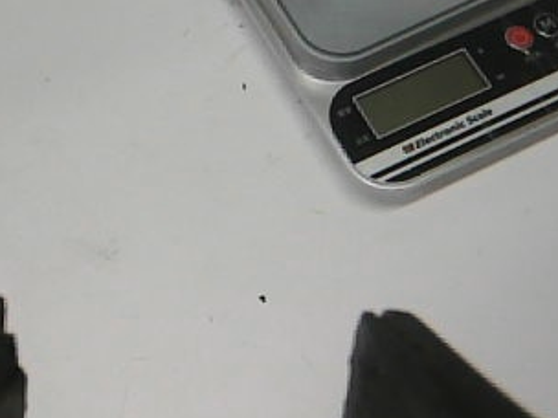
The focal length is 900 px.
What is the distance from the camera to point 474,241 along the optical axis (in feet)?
1.228

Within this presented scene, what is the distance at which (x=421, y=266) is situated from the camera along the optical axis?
0.369 m

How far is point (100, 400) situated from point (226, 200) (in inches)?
3.73

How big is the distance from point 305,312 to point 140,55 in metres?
0.137

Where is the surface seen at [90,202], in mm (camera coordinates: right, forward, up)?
(-78, 369, 3)

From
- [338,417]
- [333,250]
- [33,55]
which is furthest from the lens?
[33,55]

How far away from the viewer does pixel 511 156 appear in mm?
389

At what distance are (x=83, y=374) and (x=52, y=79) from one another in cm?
13.2

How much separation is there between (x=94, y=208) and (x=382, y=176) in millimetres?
118

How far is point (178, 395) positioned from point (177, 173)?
0.092m

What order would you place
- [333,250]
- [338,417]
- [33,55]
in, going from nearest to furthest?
[338,417] → [333,250] → [33,55]

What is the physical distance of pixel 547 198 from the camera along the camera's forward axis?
1.258 feet

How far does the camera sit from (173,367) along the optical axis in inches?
13.62

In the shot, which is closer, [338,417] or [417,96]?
[338,417]

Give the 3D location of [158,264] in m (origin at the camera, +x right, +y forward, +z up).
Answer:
(-0.048, 0.361, -0.023)

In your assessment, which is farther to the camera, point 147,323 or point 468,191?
point 468,191

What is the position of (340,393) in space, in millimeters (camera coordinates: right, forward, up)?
(23, 346, -69)

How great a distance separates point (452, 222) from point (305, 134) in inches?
2.78

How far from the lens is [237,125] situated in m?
0.387

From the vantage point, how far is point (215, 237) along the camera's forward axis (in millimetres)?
367

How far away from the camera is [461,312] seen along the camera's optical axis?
362mm

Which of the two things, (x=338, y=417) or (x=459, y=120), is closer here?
(x=338, y=417)

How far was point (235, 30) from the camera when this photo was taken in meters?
0.405
